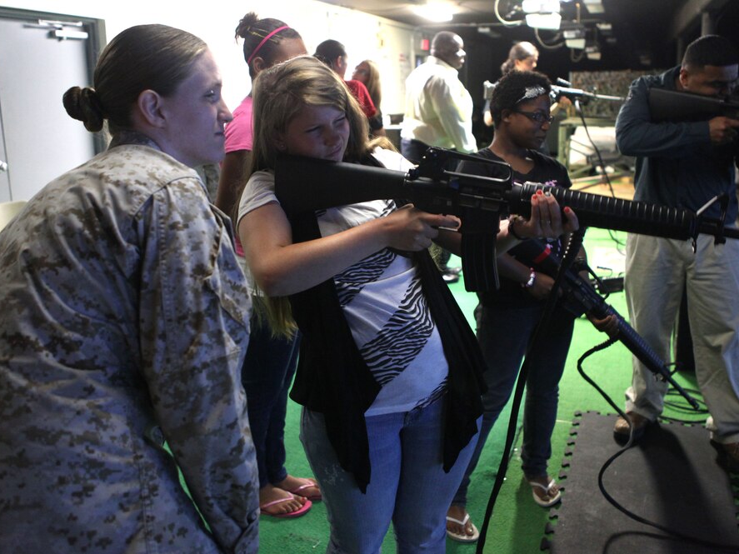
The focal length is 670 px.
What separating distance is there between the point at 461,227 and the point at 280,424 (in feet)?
3.97

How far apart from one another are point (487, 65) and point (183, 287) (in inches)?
560

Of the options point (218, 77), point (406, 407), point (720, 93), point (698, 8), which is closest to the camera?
point (218, 77)

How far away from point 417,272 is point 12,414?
77 cm

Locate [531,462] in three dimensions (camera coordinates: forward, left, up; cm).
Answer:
(239, -58, -66)

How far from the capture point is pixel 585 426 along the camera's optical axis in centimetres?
290

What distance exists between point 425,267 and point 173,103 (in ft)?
1.99

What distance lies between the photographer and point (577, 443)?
275 cm

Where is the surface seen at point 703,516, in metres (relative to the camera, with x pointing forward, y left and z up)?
(2.24, -1.12, -0.80)

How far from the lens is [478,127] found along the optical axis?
1200cm

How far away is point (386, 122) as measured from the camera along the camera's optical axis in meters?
9.21

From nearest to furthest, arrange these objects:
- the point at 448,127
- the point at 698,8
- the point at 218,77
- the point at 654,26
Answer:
1. the point at 218,77
2. the point at 448,127
3. the point at 698,8
4. the point at 654,26

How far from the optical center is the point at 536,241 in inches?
80.2

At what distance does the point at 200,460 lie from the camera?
935 mm

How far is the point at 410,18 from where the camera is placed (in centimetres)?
1106

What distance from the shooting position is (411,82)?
15.3 feet

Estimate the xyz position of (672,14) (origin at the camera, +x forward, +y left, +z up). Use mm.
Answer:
(9820, -4448, 3848)

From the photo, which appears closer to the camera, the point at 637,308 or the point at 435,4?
the point at 637,308

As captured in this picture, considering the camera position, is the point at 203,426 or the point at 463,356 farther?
the point at 463,356

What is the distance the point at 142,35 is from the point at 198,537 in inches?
28.5

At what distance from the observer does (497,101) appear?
2104 mm

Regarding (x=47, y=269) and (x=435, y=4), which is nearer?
(x=47, y=269)

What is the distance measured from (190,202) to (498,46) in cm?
1472
